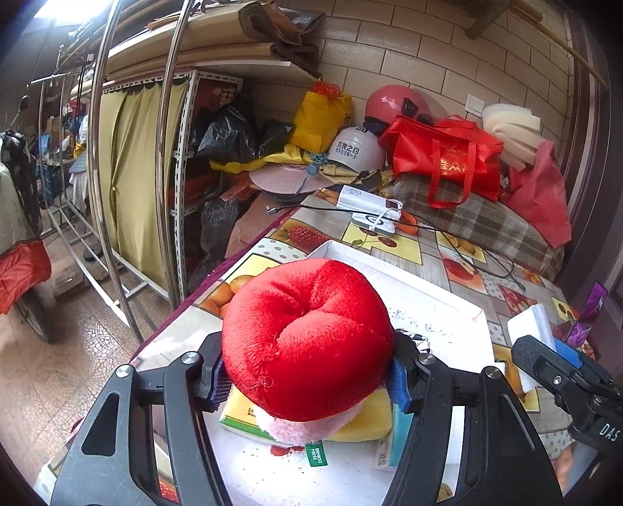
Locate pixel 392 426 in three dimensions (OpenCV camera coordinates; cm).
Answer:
(6.2, 12.7, 13.6)

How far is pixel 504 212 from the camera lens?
1.868 ft

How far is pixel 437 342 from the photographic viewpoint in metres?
0.251

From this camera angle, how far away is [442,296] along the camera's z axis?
11.10 inches

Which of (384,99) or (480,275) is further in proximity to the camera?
(384,99)

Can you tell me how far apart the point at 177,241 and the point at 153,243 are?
14.1cm

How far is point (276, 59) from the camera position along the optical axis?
496 millimetres

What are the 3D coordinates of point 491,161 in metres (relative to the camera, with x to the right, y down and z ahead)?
(0.552, -0.282, 0.528)

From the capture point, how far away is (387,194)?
713 mm

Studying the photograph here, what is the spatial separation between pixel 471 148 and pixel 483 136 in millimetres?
103

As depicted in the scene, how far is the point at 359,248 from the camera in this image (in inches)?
16.01

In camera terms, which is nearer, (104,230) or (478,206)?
(104,230)

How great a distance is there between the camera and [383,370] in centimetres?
7.6

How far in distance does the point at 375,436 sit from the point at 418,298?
0.204 m

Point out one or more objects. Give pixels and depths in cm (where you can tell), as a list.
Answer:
- white box (436, 307): 28.8 cm
- metal rack (167, 175)
- yellow sponge (370, 416): 13.9 cm
- pink plush toy (295, 430): 9.6 cm
- red plush apple (307, 339): 7.0 cm

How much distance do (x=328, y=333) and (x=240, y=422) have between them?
0.108 m

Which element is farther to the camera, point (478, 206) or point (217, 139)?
point (217, 139)

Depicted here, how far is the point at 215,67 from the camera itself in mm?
586
